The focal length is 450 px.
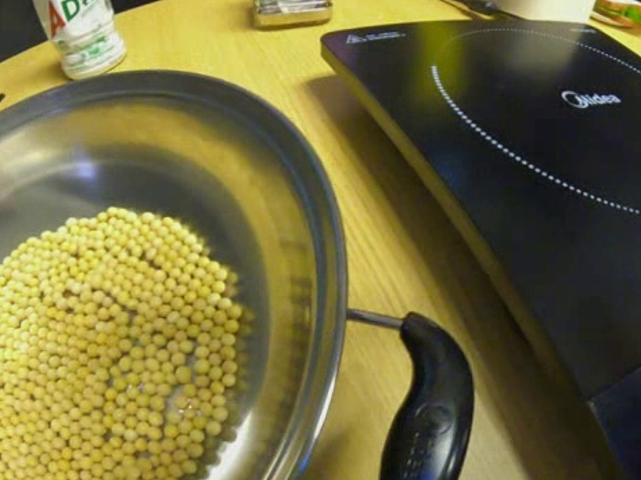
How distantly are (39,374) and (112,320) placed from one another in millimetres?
50

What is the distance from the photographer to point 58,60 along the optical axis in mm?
417

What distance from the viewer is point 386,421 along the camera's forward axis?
0.544 ft

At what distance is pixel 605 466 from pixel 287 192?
0.556ft

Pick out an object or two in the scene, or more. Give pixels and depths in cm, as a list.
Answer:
- wooden desk (427, 266): 21.2 cm
- round stainless-steel pot (80, 349): 18.2 cm
- black induction cooktop (593, 224): 16.9 cm
- black curved pot handle (420, 439): 9.1 cm

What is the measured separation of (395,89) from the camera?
0.230m

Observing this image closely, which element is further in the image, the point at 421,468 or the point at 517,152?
the point at 517,152

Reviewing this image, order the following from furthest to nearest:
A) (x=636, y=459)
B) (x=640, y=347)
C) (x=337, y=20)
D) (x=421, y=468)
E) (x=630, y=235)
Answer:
1. (x=337, y=20)
2. (x=630, y=235)
3. (x=640, y=347)
4. (x=636, y=459)
5. (x=421, y=468)

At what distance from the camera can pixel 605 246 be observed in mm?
162

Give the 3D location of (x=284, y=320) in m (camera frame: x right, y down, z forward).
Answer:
(-0.014, 0.034, 0.165)

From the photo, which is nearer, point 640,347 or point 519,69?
point 640,347

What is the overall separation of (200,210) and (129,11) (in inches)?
18.85

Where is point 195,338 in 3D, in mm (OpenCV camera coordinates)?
(-55, 47, 184)

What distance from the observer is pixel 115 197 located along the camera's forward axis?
0.229 meters

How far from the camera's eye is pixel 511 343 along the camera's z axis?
0.600 feet

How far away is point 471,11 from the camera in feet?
1.339

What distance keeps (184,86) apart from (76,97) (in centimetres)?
6.9

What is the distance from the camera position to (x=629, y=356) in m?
0.132
